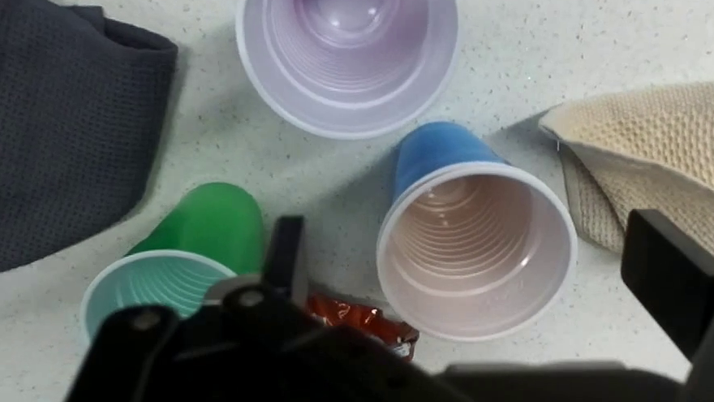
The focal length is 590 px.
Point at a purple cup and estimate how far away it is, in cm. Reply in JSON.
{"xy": [346, 12], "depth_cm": 34.9}
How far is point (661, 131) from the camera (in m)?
0.344
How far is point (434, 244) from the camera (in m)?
0.346
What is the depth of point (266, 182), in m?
0.394
